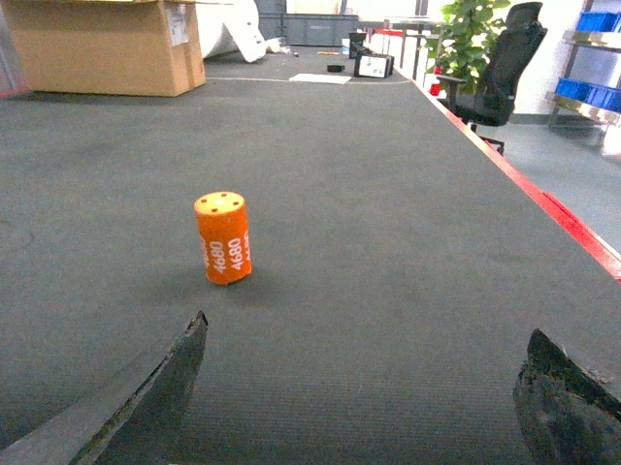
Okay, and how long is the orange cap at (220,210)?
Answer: Around 8.8 cm, longest side.
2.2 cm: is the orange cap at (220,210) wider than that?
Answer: Yes.
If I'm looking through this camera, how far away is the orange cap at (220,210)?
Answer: Roughly 34.6 cm.
